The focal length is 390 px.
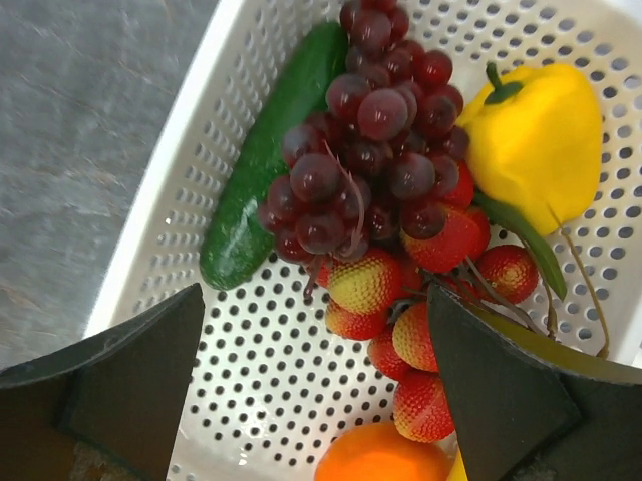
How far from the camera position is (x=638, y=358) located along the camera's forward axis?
7.30 inches

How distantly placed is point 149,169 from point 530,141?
0.18 metres

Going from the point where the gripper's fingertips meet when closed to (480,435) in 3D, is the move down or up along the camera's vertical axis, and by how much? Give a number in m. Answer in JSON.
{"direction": "down", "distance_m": 0.030}

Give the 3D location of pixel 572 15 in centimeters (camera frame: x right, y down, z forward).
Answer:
(12.6, -11.3, 19.3)

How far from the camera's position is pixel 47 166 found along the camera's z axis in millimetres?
247

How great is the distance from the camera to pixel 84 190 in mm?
249

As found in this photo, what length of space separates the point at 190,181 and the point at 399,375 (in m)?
0.16

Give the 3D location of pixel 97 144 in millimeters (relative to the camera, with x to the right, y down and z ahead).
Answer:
(-141, -62, 249)

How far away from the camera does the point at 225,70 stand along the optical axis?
176 millimetres

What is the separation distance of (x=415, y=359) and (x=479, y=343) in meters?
0.10

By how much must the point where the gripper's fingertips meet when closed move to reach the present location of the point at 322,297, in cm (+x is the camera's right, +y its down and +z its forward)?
(0.4, 1.6, 11.0)

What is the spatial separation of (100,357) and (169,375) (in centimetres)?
3.5

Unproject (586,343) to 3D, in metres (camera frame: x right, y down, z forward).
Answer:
(0.142, 0.054, 0.206)

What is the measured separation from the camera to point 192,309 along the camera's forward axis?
0.445 ft

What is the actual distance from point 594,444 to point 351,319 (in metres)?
0.16

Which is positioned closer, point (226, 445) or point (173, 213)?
point (173, 213)

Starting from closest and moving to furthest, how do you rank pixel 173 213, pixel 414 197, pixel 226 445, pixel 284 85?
1. pixel 414 197
2. pixel 173 213
3. pixel 284 85
4. pixel 226 445

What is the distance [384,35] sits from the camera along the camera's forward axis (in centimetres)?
19.7

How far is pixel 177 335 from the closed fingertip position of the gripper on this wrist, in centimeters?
5.1

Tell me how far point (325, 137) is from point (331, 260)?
0.06 m

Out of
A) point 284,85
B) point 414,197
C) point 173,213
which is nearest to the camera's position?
point 414,197

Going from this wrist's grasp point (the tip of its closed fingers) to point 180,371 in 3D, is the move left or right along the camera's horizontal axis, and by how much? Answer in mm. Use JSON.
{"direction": "left", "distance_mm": 42}

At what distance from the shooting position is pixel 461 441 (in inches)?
4.51

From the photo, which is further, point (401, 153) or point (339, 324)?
point (339, 324)

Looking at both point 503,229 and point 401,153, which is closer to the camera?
point 401,153

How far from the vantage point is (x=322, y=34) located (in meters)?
0.22

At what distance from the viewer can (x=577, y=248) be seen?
0.755ft
